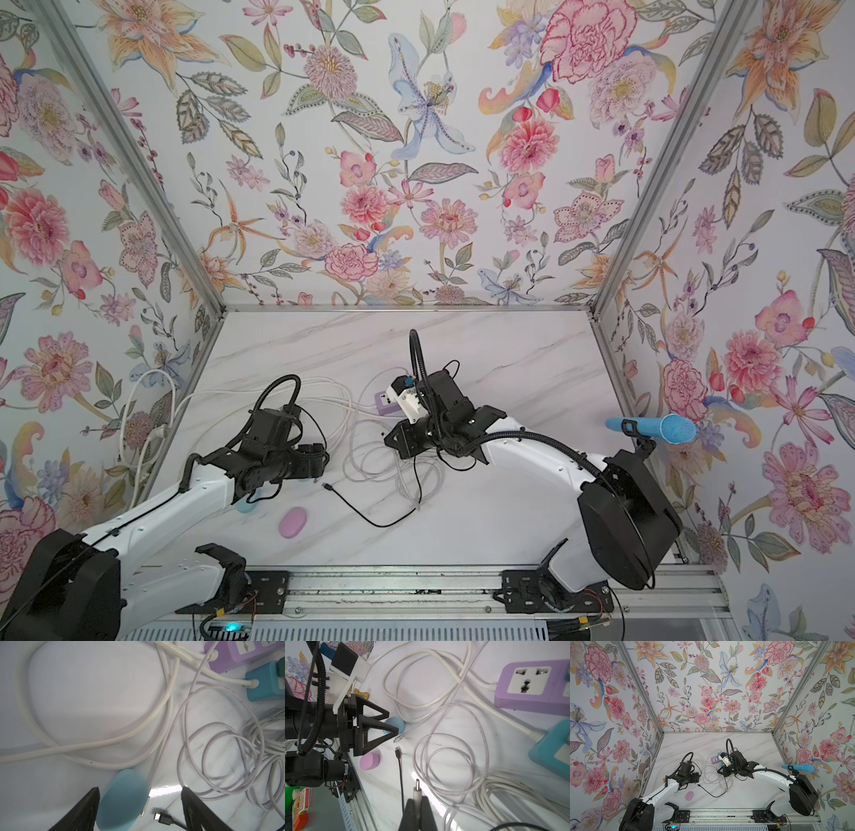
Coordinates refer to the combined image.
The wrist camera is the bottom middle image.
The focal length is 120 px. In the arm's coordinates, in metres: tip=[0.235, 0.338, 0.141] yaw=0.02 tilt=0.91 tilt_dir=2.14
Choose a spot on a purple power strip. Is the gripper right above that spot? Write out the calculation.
Purple power strip: at (538, 688)
Where the gripper would land: (452, 792)
Error right in the image ≈ 0.116 m
Error up in the image ≈ 0.118 m
Image right, in the arm's axes = (cos(yaw), sin(yaw)) = (cos(0.02), sin(0.02)) = (1.000, 0.020)
Image up, in the arm's axes = (-sin(yaw), cos(yaw)) = (-0.020, 1.000)
Move = error right * image right + error up * image up = 0.116 * (1.000, 0.020) + 0.118 * (-0.020, 1.000) = (0.114, 0.120) m
Goal = tip + move = (0.235, 0.338) + (0.114, 0.120) = (0.349, 0.458) m
Distance to move = sqrt(0.114^2 + 0.120^2) = 0.166 m
Lined up (within 0.02 m)? 0.166 >= 0.02, so no
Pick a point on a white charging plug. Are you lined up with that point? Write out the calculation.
White charging plug: at (416, 791)
Where the gripper would land: (452, 792)
Error right in the image ≈ 0.009 m (as if seen from straight overhead; perspective puts the point's pixel left of the landing spot)
Error up in the image ≈ 0.013 m
Image right, in the arm's axes = (cos(yaw), sin(yaw)) = (cos(0.02), sin(0.02)) = (1.000, 0.020)
Image up, in the arm's axes = (-sin(yaw), cos(yaw)) = (-0.020, 1.000)
Move = error right * image right + error up * image up = 0.009 * (1.000, 0.020) + 0.013 * (-0.020, 1.000) = (0.009, 0.013) m
Goal = tip + move = (0.235, 0.338) + (0.009, 0.013) = (0.244, 0.351) m
Distance to move = sqrt(0.009^2 + 0.013^2) = 0.016 m
Lined up (within 0.02 m)? 0.016 < 0.02, so yes
